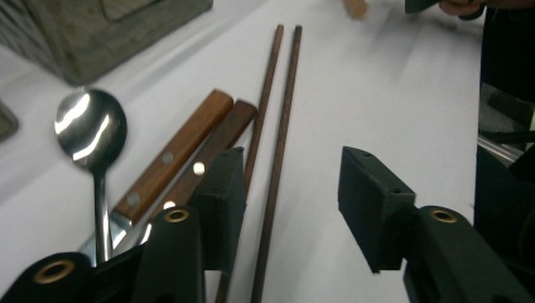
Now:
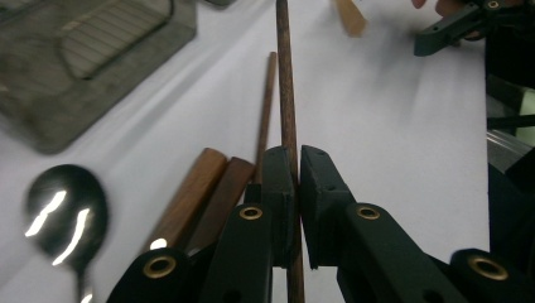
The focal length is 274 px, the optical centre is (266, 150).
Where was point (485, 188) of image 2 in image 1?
[474, 147]
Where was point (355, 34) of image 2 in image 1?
[357, 18]
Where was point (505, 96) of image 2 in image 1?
[515, 113]
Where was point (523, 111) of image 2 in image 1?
[532, 127]
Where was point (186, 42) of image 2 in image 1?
[201, 12]
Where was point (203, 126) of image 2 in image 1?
[213, 77]
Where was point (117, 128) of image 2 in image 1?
[137, 72]
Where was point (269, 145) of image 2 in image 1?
[272, 96]
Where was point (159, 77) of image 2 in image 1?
[176, 37]
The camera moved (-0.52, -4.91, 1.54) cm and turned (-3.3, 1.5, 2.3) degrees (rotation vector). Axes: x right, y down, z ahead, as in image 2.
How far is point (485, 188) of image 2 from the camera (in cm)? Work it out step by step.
In image 1: (474, 147)
Lens distortion: small
With the camera's turn undone = (474, 147) rotated by (3.3, -1.5, -2.3) degrees = (463, 123)
Disparity in y = 123 - 188 = -65 px
Pixels from centre = 123 - 150 = -27 px
Depth = (focal length · move down - pixels from centre · move ahead) / disparity = (274 · (-4.91) - (-27) · 1.54) / (-65) = (-1345.34 - (-41.58)) / (-65) = -1303.76 / (-65) = 20.1 cm
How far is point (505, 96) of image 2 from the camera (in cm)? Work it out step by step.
In image 1: (515, 113)
Lens distortion: small
With the camera's turn undone = (515, 113) rotated by (3.3, -1.5, -2.3) degrees = (503, 88)
Disparity in y = 88 - 96 = -8 px, too small to triangulate
Depth by eye ≈ 142.5 cm
